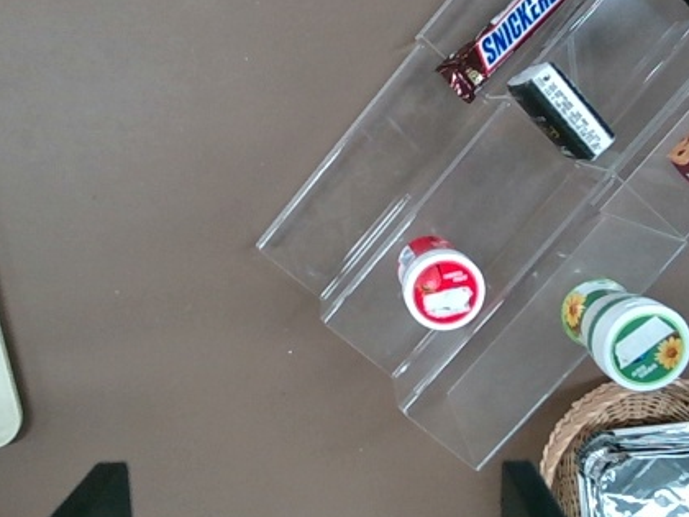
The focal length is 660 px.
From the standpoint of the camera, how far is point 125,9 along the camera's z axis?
0.555 m

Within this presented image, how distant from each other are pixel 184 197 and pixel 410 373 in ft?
0.835

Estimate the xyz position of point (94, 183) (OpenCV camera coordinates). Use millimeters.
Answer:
(-223, -68, 587)

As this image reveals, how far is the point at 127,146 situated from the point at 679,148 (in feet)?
1.459

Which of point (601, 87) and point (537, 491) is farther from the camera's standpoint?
point (601, 87)

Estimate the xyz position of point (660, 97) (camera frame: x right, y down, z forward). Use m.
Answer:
(0.271, -0.138, 0.552)

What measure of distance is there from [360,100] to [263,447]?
34.2 centimetres

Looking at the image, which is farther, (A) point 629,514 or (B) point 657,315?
(A) point 629,514

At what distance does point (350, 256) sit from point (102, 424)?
287 millimetres

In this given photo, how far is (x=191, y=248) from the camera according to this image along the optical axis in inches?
23.61

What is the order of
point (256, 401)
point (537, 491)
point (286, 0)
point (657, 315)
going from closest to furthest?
point (537, 491) → point (657, 315) → point (286, 0) → point (256, 401)

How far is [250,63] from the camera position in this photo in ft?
1.854

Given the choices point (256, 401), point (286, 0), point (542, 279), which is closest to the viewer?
point (542, 279)

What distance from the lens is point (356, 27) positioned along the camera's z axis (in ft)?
1.839

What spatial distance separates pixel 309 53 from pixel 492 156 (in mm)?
187

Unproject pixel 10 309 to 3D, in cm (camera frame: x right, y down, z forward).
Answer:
(-30.6, 4.6, 61.0)

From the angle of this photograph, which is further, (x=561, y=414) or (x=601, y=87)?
(x=561, y=414)

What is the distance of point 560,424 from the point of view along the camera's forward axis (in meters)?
0.603

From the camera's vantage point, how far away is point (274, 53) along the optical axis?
1.850 feet

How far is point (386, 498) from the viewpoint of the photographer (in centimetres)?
65.2

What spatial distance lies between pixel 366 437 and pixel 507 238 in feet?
0.772

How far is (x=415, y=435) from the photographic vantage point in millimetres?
639

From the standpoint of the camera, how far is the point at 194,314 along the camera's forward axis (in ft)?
2.008
